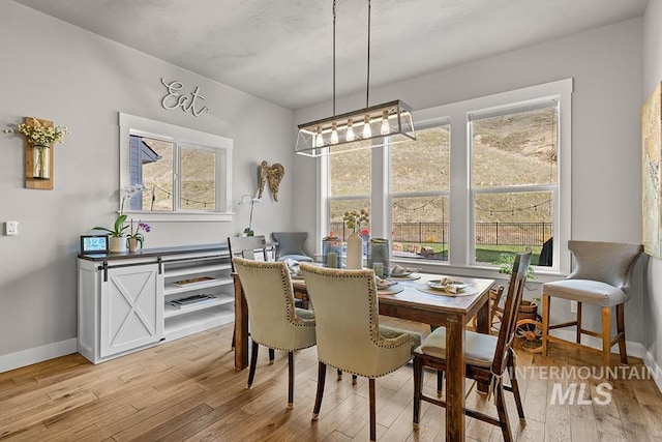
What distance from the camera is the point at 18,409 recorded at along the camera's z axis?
2162 millimetres

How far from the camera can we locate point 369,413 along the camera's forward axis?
1980mm

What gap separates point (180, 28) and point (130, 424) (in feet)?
10.3

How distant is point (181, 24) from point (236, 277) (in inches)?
90.3

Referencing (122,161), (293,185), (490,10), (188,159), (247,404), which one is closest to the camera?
(247,404)

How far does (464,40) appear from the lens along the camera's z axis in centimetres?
331

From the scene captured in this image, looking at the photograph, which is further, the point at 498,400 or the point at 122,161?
the point at 122,161

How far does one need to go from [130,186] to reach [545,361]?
417cm

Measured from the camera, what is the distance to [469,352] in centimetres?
184

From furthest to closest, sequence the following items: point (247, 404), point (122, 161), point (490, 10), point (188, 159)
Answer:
point (188, 159), point (122, 161), point (490, 10), point (247, 404)

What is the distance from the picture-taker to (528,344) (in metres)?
3.23

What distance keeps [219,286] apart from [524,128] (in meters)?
3.94

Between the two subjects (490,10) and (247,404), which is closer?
(247,404)

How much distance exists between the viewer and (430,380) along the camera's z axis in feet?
8.38

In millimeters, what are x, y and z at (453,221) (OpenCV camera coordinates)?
(1420, 0, 3941)

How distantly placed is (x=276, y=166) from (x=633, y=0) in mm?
4042

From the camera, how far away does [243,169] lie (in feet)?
15.2

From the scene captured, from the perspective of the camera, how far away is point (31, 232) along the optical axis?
2.84 m

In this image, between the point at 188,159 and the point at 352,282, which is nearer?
the point at 352,282

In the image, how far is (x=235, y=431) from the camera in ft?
6.36

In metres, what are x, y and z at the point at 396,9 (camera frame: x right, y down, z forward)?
(0.54, -1.74, 2.80)

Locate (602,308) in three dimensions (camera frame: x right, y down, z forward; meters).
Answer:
(2.13, 0.69, 2.67)

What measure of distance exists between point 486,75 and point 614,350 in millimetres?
2942
